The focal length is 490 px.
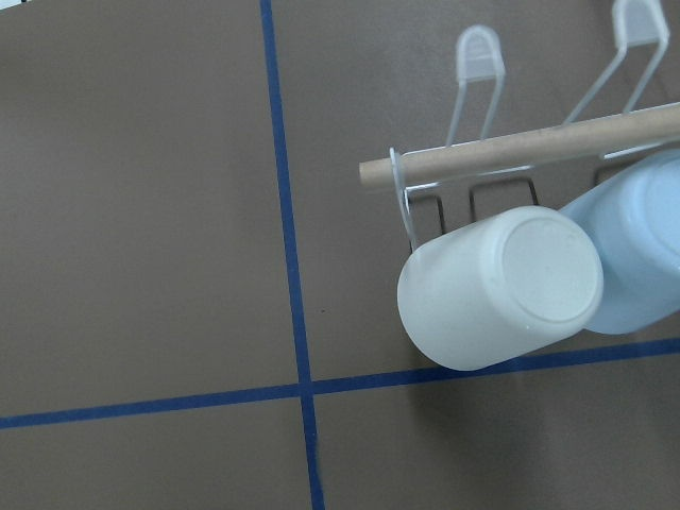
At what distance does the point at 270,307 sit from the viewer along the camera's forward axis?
387mm

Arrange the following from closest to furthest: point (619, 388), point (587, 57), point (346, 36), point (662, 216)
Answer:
point (662, 216)
point (619, 388)
point (587, 57)
point (346, 36)

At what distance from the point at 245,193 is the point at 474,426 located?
249 mm

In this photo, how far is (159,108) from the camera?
16.99 inches

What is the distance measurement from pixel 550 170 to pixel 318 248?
18.1cm

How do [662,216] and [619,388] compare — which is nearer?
[662,216]

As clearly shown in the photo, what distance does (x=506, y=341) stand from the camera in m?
0.209

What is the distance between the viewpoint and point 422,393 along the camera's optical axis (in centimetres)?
35.5

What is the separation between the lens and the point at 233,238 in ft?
1.317

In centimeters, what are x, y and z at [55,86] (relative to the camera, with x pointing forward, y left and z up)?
(45.8, 26.7, 15.6)

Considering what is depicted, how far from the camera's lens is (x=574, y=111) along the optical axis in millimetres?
353

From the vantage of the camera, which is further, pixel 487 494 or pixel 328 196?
pixel 328 196

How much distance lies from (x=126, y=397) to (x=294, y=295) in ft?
0.538

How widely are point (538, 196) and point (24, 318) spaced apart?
0.439 metres

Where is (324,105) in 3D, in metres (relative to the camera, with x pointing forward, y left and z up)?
(0.400, 0.013, 0.120)

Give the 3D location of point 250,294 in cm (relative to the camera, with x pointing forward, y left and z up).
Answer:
(39.2, 7.3, -3.3)

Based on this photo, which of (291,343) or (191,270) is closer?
(291,343)

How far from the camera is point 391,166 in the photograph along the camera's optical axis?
0.199m

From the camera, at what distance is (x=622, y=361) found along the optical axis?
0.331 meters

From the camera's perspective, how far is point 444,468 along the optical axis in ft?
1.133

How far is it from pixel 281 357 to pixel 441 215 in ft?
0.538

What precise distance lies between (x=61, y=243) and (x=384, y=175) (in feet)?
1.165

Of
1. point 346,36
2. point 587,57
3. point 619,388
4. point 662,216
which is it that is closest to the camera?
point 662,216
